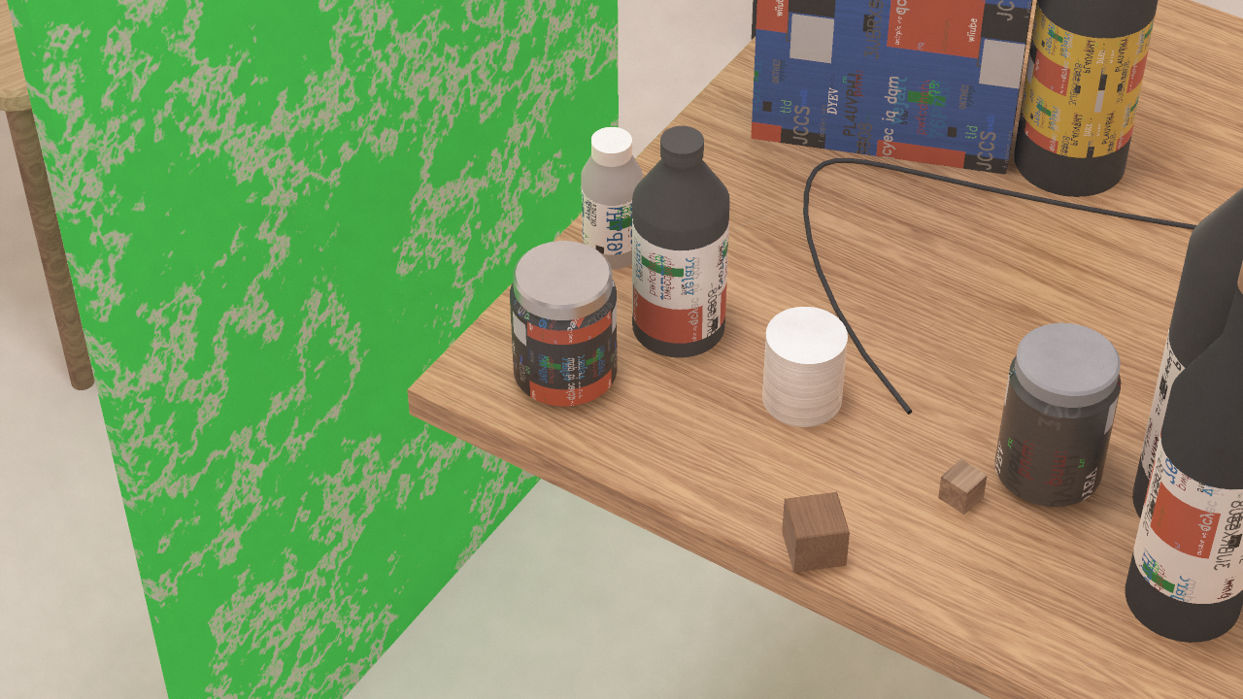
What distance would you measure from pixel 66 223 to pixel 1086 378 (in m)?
0.784

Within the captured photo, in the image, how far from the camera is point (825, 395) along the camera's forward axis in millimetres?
1658

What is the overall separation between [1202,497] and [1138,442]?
0.222m

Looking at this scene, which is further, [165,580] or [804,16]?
[165,580]

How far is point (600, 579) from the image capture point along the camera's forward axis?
2644 millimetres

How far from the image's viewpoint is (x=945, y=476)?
1.613m

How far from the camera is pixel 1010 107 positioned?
1.819 metres

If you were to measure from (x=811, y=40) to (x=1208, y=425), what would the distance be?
536mm

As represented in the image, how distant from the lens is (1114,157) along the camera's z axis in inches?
72.08

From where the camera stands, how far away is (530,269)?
164.4cm

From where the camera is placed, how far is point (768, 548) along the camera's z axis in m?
1.597

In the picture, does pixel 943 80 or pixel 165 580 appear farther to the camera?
pixel 165 580

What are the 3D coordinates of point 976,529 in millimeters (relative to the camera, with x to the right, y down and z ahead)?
(241, 122, 1608)

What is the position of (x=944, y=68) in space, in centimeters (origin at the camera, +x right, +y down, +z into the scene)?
(24.7, -21.5, 180.7)

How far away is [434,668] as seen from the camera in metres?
2.557

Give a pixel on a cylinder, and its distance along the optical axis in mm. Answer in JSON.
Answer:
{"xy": [804, 366], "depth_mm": 1633}

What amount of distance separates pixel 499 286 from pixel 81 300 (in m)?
0.664
